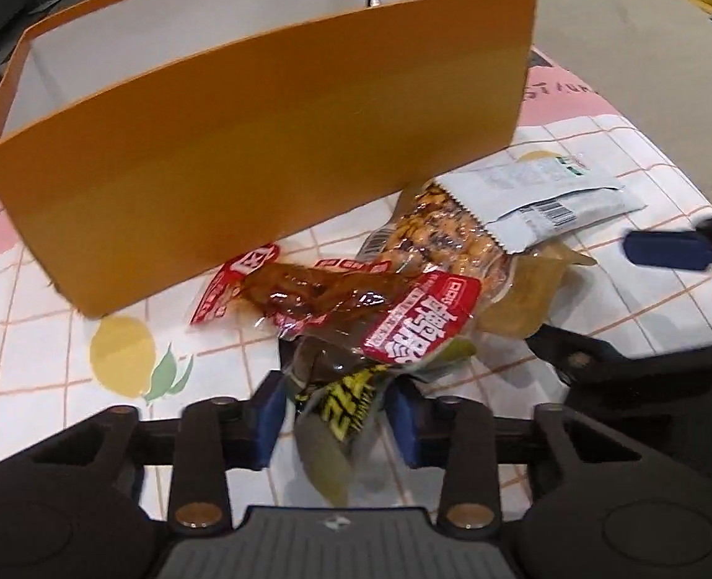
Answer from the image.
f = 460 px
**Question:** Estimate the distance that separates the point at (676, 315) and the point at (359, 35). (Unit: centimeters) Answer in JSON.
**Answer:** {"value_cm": 21.3}

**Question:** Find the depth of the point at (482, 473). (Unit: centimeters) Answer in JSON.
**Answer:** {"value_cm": 7.3}

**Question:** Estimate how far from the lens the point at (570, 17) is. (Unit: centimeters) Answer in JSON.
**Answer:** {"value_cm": 47.3}

